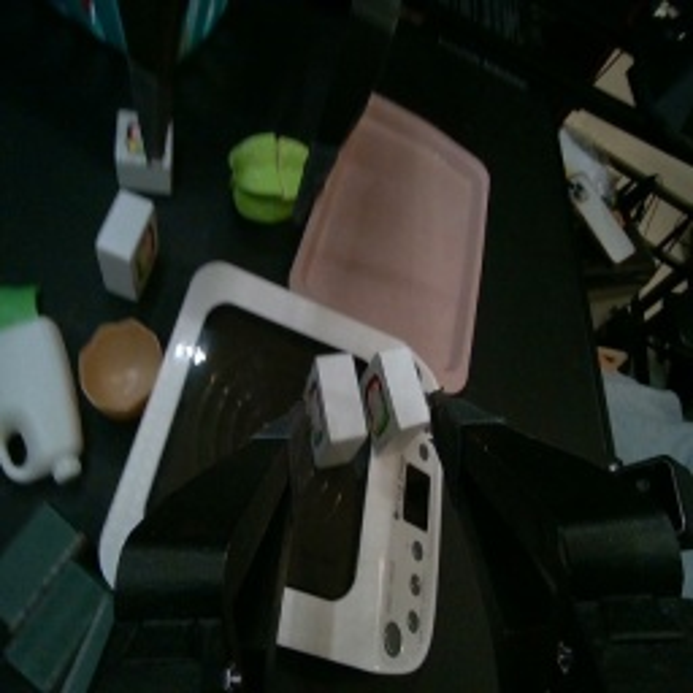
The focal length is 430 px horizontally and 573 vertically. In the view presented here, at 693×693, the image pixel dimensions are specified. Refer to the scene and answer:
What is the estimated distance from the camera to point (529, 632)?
0.324ft

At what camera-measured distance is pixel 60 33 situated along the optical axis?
35.2 centimetres

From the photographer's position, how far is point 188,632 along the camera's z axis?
0.227ft

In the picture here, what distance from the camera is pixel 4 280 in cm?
26.5

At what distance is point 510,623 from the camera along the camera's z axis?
0.100 meters

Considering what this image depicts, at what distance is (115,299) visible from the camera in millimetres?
280

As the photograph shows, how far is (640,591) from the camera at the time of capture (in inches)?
2.75

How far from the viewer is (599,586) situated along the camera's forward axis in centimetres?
7.0
